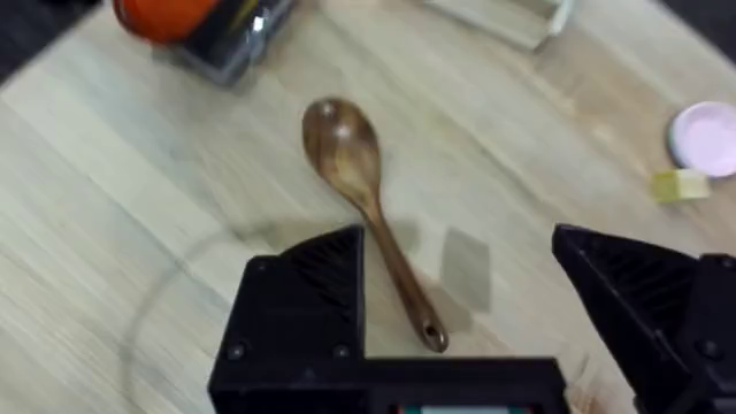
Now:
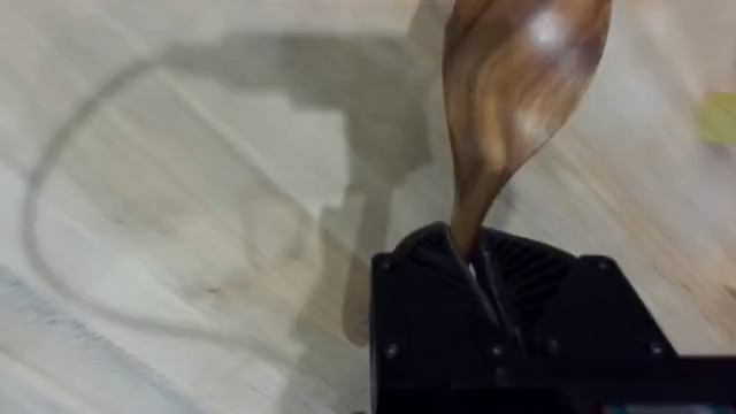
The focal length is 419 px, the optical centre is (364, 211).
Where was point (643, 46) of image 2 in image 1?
[603, 147]
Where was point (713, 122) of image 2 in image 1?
[662, 190]
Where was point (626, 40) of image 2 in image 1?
[591, 145]
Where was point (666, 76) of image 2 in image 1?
[623, 164]
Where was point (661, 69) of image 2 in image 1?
[619, 160]
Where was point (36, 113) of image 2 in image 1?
[245, 202]
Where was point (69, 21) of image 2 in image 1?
[268, 151]
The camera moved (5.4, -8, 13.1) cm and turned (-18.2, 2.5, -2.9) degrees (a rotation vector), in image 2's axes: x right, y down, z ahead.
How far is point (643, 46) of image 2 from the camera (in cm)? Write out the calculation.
Same point in image 1: (603, 147)
Lens distortion: small
Without the rotation = (603, 147) rotated by (18.2, -2.5, 2.9) degrees = (608, 16)
Parallax in x = 608 − 643 = -35 px
Pixels from centre = 608 − 364 = 244 px
Depth = (focal length × move right − pixels from centre × move ahead) ÷ parallax = (419 × 5.4 − 244 × 13.1) ÷ (-35) = (2262.6 − 3196.4) ÷ (-35) = -933.8 ÷ (-35) = 26.7 cm
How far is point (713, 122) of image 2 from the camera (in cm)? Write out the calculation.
Same point in image 1: (662, 190)
Lens distortion: small
Without the rotation = (662, 190) rotated by (18.2, -2.5, 2.9) degrees = (657, 68)
Parallax in x = 657 − 713 = -56 px
Pixels from centre = 657 − 364 = 293 px
Depth = (focal length × move right − pixels from centre × move ahead) ÷ parallax = (419 × 5.4 − 293 × 13.1) ÷ (-56) = (2262.6 − 3838.3) ÷ (-56) = -1575.7 ÷ (-56) = 28.1 cm
